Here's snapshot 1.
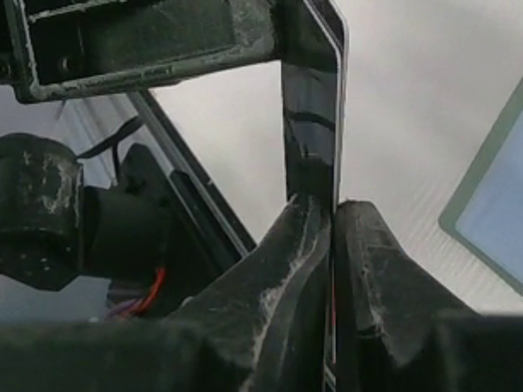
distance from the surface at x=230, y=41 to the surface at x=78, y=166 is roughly 314 millimetres
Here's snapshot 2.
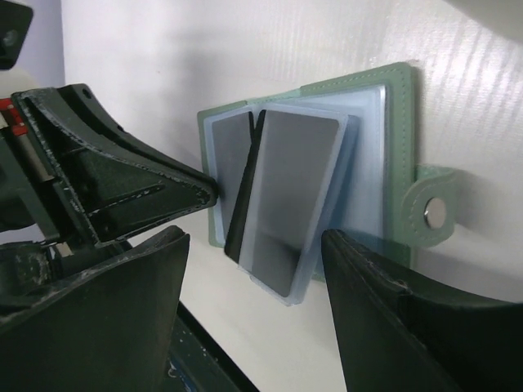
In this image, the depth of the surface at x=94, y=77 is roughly 432 millimetres.
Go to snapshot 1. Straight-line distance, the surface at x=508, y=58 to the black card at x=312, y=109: 195 millimetres.
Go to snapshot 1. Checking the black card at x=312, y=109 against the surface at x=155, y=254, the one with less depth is the black card at x=312, y=109.
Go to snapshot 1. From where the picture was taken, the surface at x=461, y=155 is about 317 millimetres away.
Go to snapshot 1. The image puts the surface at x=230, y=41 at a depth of 172 millimetres.
